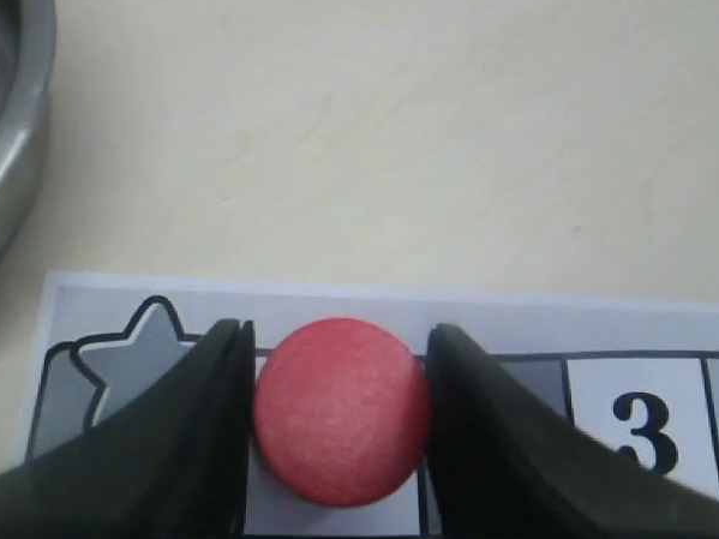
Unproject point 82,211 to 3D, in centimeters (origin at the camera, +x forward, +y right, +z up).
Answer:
(16.8, -7.9, 1.7)

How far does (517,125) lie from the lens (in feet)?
0.67

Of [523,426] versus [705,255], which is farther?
[705,255]

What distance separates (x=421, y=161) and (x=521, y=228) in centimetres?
3.9

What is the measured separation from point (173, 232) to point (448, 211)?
85 millimetres

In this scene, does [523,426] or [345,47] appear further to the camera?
[345,47]

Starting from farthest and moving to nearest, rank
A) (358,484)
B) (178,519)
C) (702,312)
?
1. (702,312)
2. (358,484)
3. (178,519)

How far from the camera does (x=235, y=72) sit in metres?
0.19

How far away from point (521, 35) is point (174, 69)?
127 mm

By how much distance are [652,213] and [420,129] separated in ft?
0.27

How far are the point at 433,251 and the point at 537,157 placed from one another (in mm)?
53

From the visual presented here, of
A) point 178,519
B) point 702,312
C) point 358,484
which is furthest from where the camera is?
point 702,312

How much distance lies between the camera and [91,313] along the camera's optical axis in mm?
158

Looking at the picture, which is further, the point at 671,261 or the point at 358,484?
the point at 671,261

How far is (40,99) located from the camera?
128 mm

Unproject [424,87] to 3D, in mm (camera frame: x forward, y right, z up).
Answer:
(204, 23, 64)

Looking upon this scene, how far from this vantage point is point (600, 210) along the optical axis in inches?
7.78

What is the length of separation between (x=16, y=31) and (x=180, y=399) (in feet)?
0.45

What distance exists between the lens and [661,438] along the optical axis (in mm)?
173

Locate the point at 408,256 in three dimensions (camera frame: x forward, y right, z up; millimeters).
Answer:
(181, 15, 4)

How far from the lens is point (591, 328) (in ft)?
0.60

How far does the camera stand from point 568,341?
17.9cm

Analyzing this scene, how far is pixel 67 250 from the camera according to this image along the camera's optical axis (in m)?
0.16
